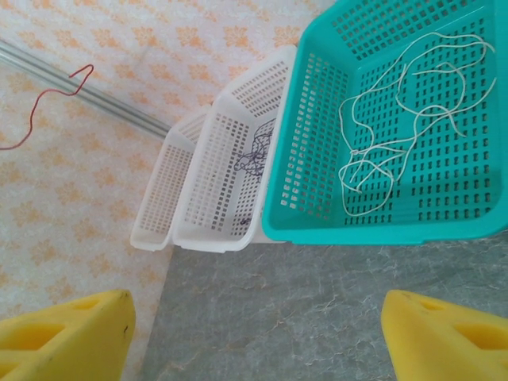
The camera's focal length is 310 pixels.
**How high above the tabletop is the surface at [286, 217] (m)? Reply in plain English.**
Its height is 0.079 m.

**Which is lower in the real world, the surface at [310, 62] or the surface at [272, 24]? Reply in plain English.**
It's the surface at [310, 62].

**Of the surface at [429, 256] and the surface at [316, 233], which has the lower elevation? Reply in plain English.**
It's the surface at [429, 256].

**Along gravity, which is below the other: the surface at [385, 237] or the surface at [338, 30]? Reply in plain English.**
The surface at [338, 30] is lower.

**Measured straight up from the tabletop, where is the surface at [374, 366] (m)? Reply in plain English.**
It's 0.000 m up.

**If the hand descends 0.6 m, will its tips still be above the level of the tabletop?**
No.

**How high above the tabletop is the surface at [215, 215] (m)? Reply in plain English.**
It's 0.036 m up.

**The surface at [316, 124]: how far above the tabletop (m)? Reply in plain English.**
Its height is 0.056 m.

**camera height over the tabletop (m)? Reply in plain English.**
The camera is at 0.335 m.

